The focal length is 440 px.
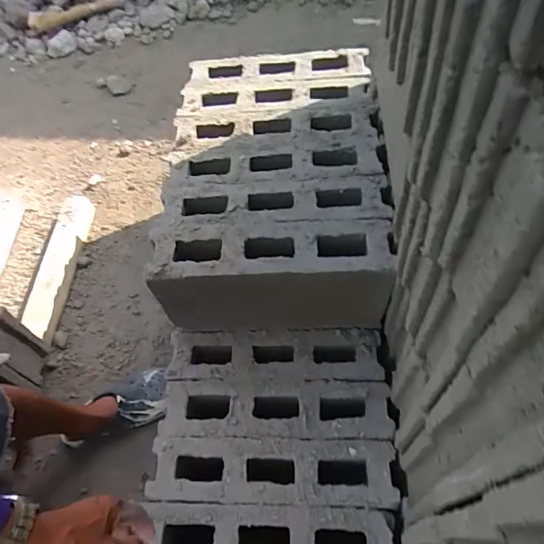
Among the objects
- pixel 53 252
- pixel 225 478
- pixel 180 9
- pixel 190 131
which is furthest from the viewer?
pixel 180 9

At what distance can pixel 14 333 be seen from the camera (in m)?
0.891

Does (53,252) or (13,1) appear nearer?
(53,252)

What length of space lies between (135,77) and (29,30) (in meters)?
0.708

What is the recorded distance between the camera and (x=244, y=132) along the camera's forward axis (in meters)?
0.868

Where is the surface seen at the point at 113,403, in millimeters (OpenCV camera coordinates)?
(-333, 277, 922)

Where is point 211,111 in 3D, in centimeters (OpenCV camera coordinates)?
(-12.6, -33.5, 90.8)

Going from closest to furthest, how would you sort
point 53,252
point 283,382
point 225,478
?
point 225,478 → point 283,382 → point 53,252

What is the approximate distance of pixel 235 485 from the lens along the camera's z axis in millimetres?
701

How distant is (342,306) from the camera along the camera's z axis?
774 mm

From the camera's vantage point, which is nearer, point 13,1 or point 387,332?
point 387,332

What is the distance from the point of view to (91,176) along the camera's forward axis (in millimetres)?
1452

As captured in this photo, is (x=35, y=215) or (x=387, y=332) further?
(x=35, y=215)

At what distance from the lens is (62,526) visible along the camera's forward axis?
398 mm

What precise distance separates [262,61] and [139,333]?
2.353 ft

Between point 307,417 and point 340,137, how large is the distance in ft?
1.707

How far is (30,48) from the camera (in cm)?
196.7

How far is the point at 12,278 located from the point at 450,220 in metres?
1.250

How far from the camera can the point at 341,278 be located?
0.682 meters

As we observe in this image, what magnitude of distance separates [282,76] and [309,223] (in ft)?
1.445

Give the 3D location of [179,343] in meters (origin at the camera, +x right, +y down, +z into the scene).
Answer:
(-0.180, 0.139, 0.851)

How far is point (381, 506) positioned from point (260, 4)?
2.135m

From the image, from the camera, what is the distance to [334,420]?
74.5cm
